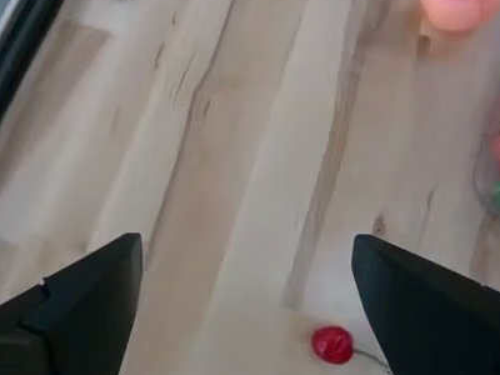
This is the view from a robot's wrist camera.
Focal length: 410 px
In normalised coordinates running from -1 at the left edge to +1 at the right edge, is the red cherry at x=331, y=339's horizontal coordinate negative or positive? Positive
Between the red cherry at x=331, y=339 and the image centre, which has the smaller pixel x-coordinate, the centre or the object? The centre
